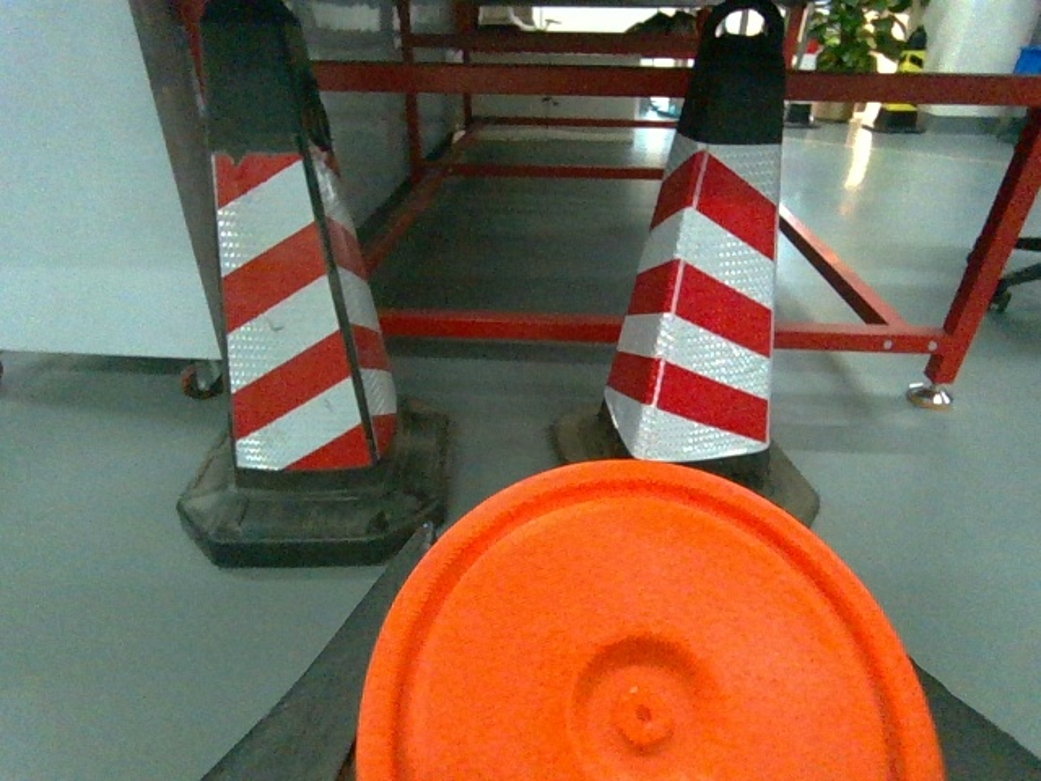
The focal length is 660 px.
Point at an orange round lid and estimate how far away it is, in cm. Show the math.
Location: (627, 619)
Endpoints: (386, 621), (887, 621)
Span in pixels = 887 - 386 = 501 px
True span: about 5.0 cm
Depth = focal length * true span / span in pixels = 660 * 5.0 / 501 = 6.6 cm
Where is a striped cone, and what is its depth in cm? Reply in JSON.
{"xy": [327, 472], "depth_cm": 89.5}
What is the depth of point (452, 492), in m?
1.025
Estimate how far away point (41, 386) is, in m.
1.304
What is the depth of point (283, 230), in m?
0.761
